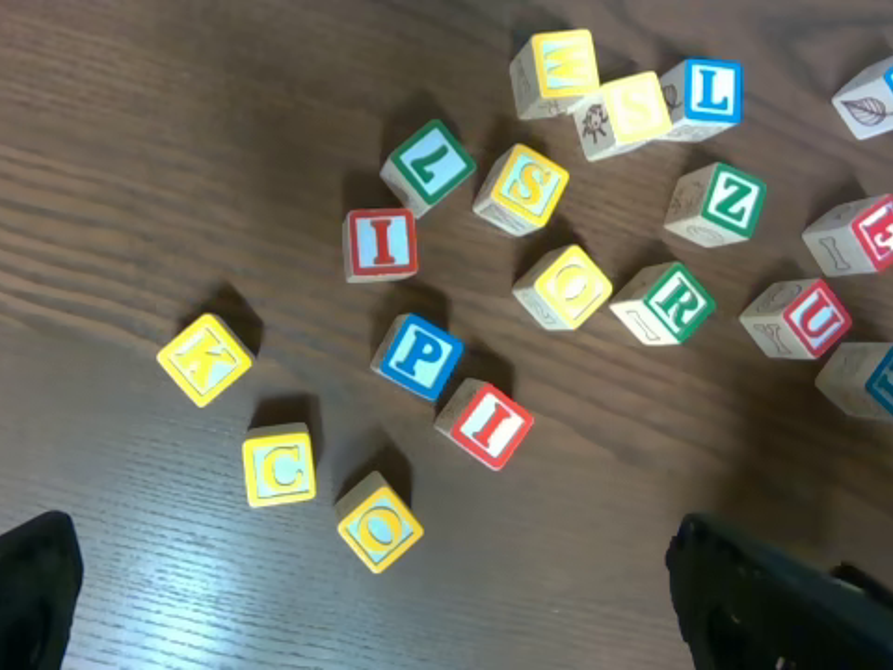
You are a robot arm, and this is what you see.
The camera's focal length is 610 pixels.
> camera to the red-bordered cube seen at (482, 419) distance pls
0.275 m
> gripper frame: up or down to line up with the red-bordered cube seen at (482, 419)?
down
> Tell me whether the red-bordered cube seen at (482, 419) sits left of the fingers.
no
